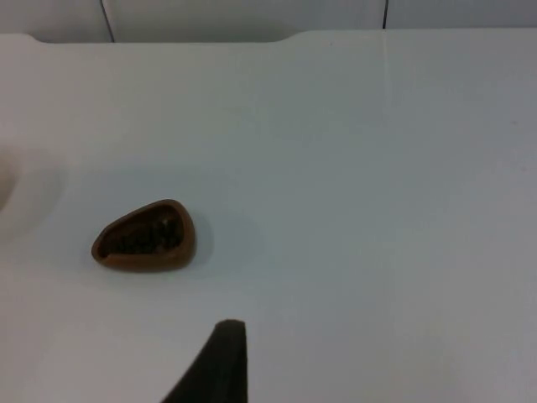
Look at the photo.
Input: Any idea how wide the brown cup is (cm)?
Output: 6.2
Input: I'd like the real length of the brown cup, please. Answer in cm.
Output: 9.3
Input: How far back from the lens is the brown cup (cm)?
Output: 48.4
